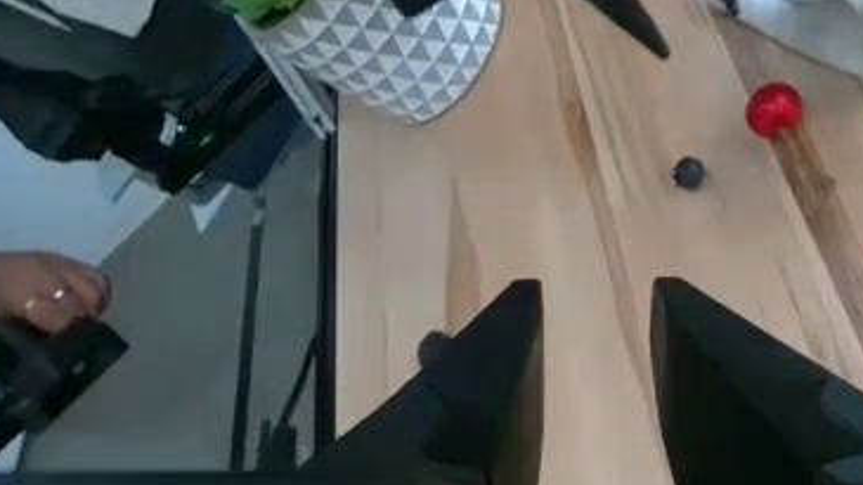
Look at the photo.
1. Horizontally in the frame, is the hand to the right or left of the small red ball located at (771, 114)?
left
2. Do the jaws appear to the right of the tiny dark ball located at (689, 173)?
no
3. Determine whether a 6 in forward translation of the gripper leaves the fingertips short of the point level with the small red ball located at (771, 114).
yes
